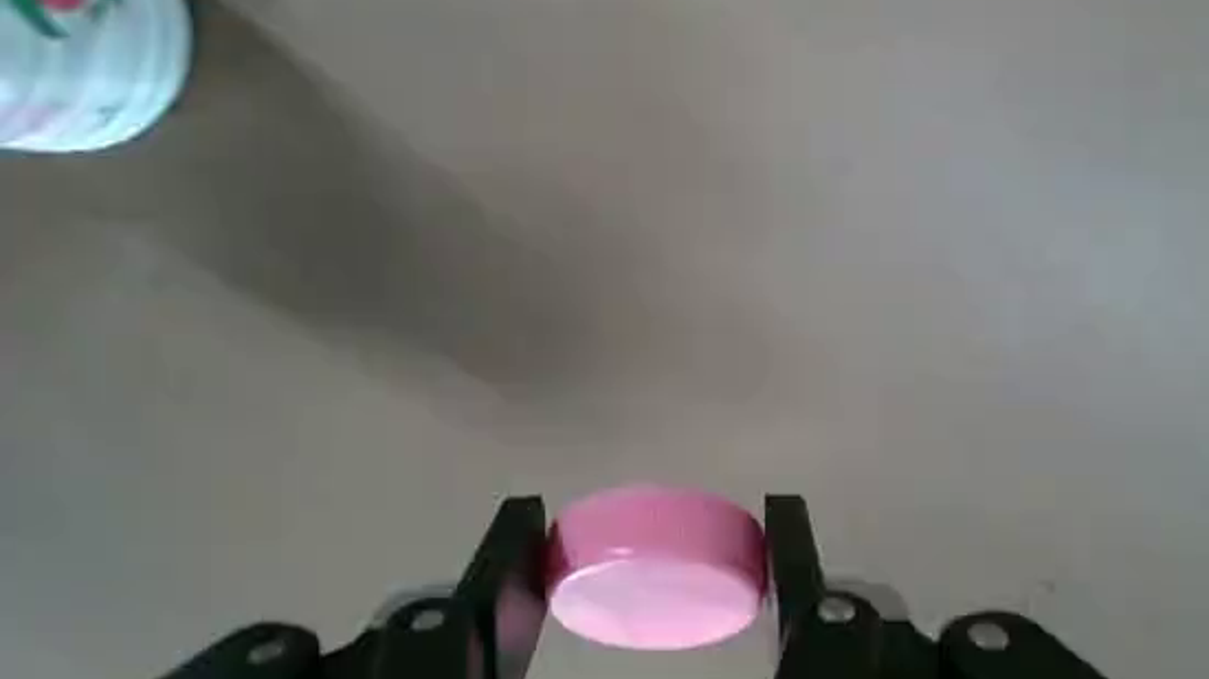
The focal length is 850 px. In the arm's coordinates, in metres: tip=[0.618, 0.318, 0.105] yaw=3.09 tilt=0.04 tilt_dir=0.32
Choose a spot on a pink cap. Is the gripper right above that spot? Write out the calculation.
Pink cap: pixel (658, 565)
Spot straight below the gripper: (659, 530)
Gap right in the picture ≈ 0.002 m
Gap up in the picture ≈ 0.003 m
Picture right, in the arm's axes = (cos(yaw), sin(yaw)) = (cos(3.09), sin(3.09)) = (-0.999, 0.052)
Picture up, in the arm's axes = (-sin(yaw), cos(yaw)) = (-0.052, -0.999)
Move = gap right * picture right + gap up * picture up = 0.002 * (-0.999, 0.052) + 0.003 * (-0.052, -0.999) = (-0.002, -0.003) m
New position = tip + move = (0.618, 0.318) + (-0.002, -0.003) = (0.616, 0.315) m
Length of the move = sqrt((-0.002)^2 + (-0.003)^2) = 0.004 m
Lined up (within 0.02 m)? 0.004 < 0.02, so yes
